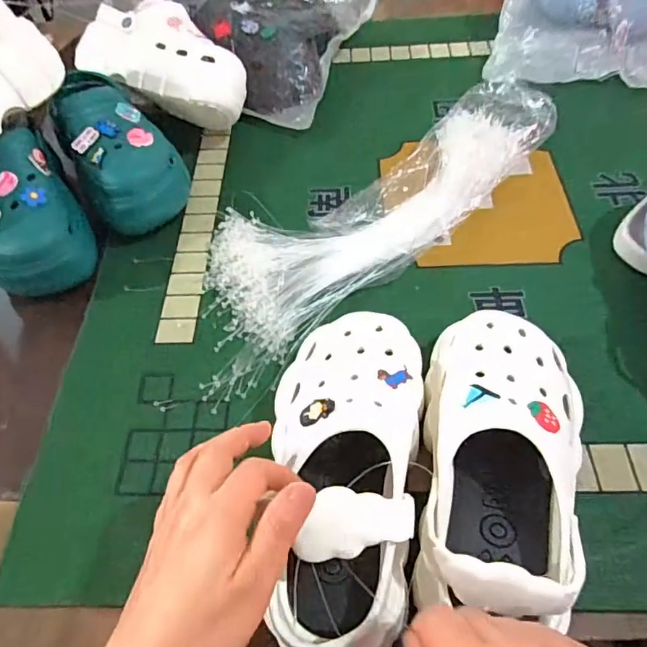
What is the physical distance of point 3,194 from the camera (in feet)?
1.702

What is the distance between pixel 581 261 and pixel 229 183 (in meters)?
0.418

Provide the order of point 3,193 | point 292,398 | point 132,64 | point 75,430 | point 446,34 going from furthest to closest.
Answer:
point 446,34 > point 132,64 > point 3,193 > point 75,430 > point 292,398

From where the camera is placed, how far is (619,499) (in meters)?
0.411

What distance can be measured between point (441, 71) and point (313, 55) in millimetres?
198

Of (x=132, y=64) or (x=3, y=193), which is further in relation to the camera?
(x=132, y=64)

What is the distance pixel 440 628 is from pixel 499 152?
21.09 inches

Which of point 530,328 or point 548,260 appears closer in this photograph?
point 530,328

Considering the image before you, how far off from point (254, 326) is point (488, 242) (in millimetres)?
275

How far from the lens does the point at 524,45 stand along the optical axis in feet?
2.362

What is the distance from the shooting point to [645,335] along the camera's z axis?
1.591 feet

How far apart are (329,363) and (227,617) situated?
0.205m

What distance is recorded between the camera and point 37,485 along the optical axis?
0.436m

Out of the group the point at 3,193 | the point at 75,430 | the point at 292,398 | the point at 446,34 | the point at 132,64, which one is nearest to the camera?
the point at 292,398

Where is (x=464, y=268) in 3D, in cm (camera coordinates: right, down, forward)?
(15.3, -6.0, 55.3)

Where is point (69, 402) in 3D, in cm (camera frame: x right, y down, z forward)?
(-23.8, 7.4, 47.8)

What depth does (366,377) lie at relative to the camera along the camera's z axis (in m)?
0.388

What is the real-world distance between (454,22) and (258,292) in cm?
64.7

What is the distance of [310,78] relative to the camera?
69.6 cm

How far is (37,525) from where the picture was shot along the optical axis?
419 millimetres

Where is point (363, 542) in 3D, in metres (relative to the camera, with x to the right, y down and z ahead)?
(0.023, 0.125, 0.291)

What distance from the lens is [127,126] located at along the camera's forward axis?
1.878 feet

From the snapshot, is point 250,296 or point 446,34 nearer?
point 250,296
